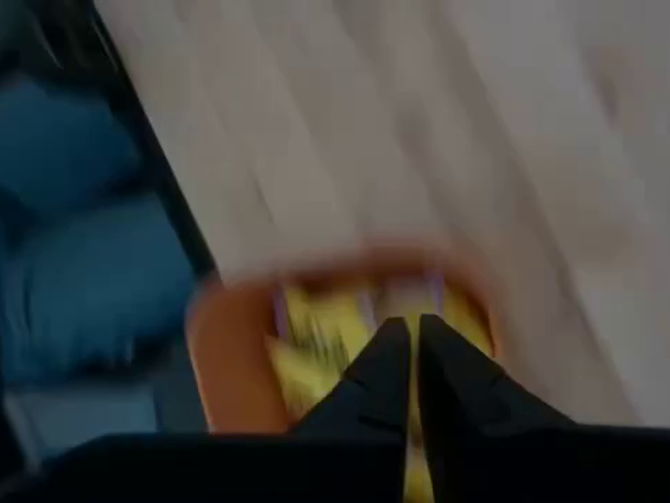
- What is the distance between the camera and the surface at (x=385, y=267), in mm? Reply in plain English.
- 256 mm or so.
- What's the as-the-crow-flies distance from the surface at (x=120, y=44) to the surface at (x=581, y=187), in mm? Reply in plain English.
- About 309 mm, straight-line.
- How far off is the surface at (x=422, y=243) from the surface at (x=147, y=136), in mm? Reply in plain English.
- About 207 mm.
